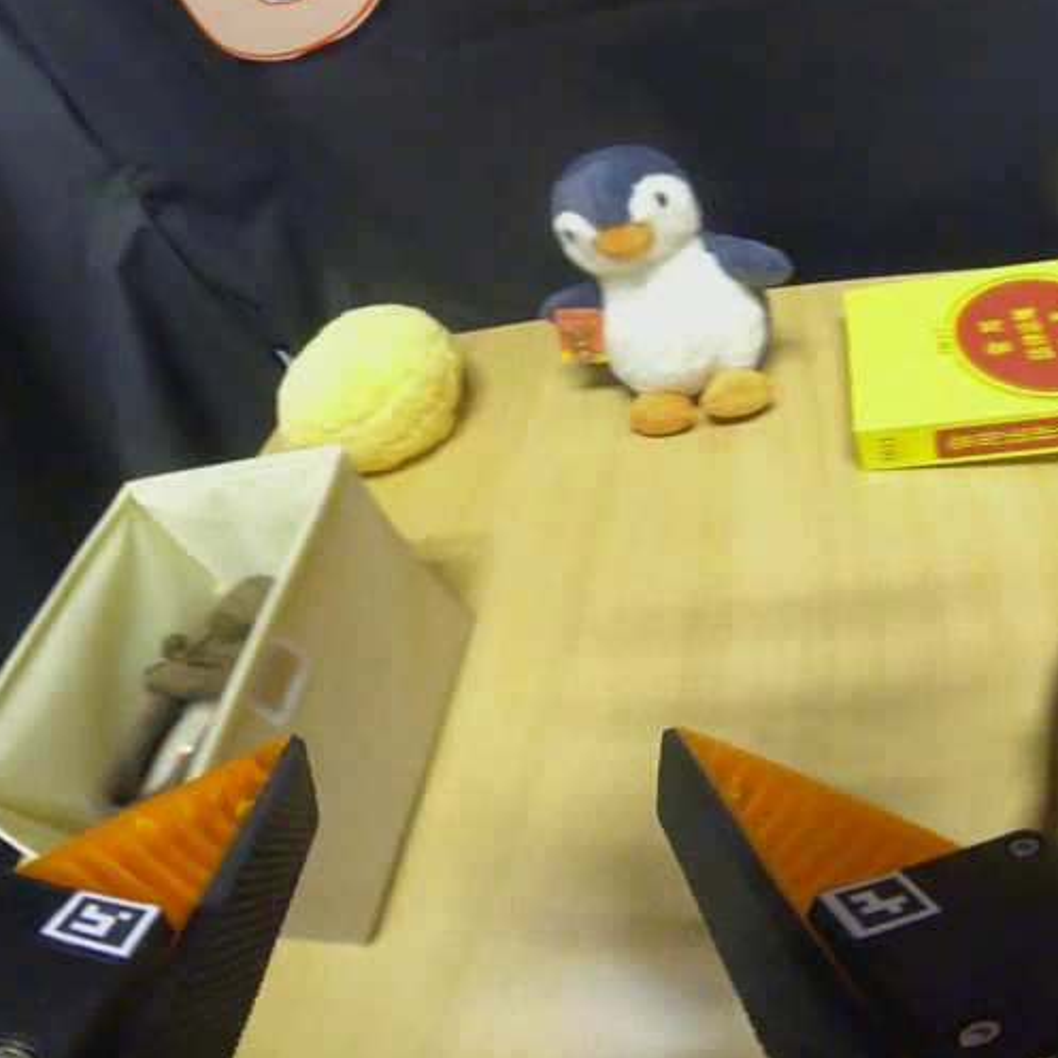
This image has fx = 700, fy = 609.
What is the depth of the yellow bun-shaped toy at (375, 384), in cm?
59.4
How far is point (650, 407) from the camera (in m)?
0.499
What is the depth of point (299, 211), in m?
0.853
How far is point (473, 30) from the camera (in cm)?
54.8
